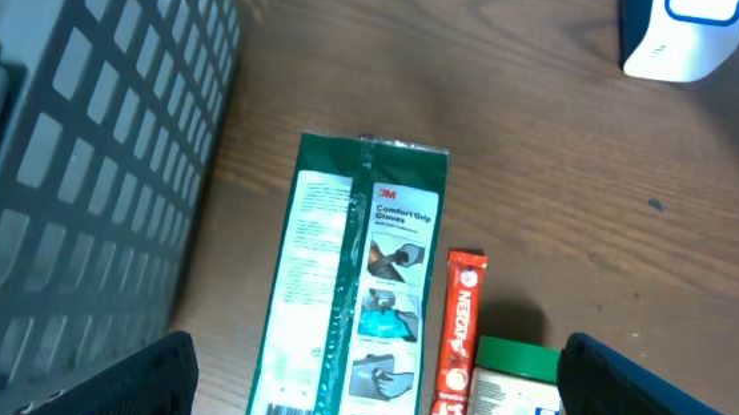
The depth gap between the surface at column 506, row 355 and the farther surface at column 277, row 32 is 12cm.
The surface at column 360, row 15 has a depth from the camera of 45cm.
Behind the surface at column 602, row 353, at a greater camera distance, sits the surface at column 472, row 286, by 29cm.
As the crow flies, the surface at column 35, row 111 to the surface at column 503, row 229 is 35cm.
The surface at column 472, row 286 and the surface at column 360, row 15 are 29cm apart.
